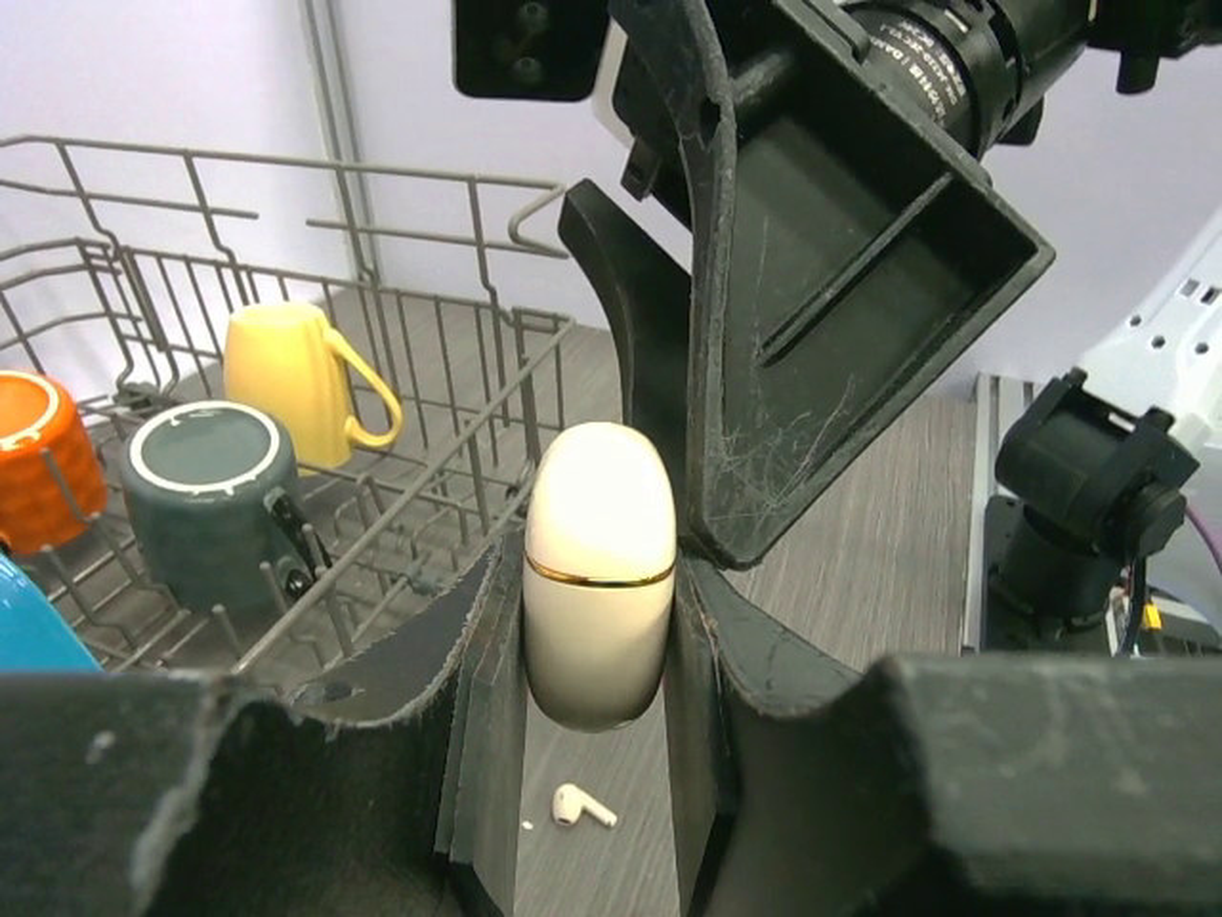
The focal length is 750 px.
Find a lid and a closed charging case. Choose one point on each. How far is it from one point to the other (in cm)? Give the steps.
Lid: at (596, 493), depth ≈ 10.3 cm
Closed charging case: at (596, 602), depth ≈ 10.1 cm
Offset in the image plane ≈ 1.4 cm
Depth offset = 10.3 - 10.1 = 0.2 cm
Total distance = √(offset in the image plane² + depth offset²) = √(1.4² + 0.2²) = 1.4 cm
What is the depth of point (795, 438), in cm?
13.2
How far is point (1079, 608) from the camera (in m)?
0.444
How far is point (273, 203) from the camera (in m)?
0.795
